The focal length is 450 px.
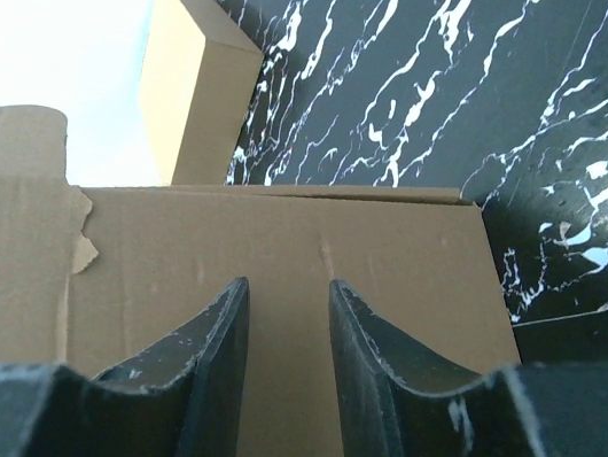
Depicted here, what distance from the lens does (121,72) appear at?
0.66 metres

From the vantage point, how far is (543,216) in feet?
0.64

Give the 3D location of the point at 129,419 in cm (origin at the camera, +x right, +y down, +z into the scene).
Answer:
(-1.9, 2.0, 4.7)

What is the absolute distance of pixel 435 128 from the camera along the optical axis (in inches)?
9.86

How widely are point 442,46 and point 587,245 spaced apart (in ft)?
0.43

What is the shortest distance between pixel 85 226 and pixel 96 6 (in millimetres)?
563

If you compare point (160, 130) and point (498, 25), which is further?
point (160, 130)

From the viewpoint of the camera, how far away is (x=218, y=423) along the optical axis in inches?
3.41

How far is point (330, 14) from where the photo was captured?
0.34 meters

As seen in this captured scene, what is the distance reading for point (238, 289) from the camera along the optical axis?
0.12 meters

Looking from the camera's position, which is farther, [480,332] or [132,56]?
[132,56]

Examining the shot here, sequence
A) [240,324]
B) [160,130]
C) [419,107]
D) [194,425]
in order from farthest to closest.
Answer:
[160,130] > [419,107] > [240,324] > [194,425]

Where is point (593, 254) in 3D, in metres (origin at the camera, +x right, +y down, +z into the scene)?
(0.114, 0.010, 0.179)

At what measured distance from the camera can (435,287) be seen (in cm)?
19.6

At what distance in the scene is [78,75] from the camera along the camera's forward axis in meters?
0.65

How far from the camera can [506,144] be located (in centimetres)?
21.3

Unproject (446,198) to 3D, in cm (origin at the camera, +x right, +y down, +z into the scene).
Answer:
(7.0, -1.5, 22.2)

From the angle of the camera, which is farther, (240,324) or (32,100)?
(32,100)

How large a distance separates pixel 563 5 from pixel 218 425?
0.698 feet

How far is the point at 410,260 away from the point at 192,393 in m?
0.14

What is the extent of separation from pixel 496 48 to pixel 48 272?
0.22m

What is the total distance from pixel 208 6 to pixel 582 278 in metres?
0.49

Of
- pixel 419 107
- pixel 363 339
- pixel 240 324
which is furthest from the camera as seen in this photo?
pixel 419 107
